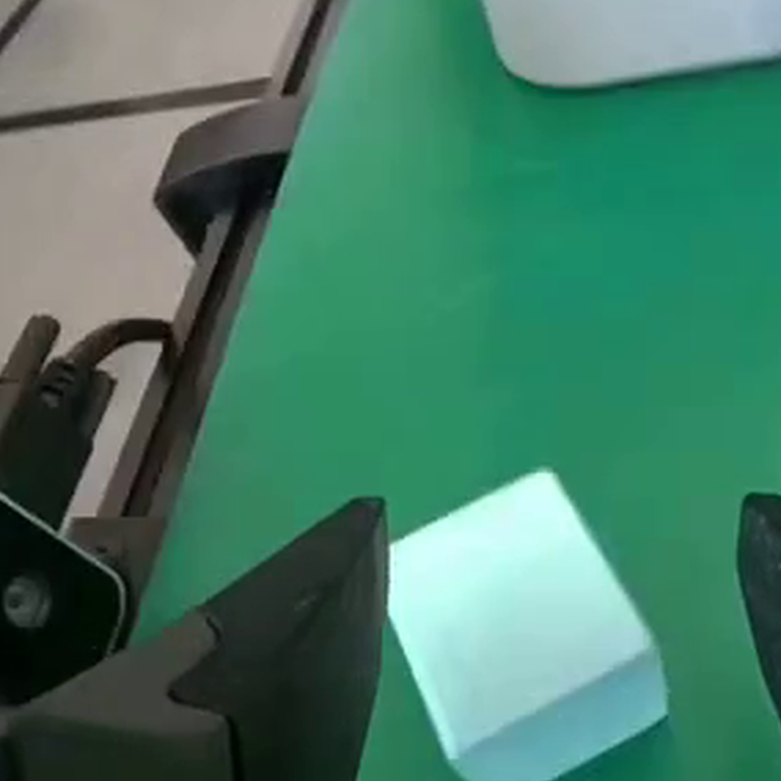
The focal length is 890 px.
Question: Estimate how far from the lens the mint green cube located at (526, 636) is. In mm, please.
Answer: 115 mm

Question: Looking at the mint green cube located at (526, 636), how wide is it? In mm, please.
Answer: 30 mm

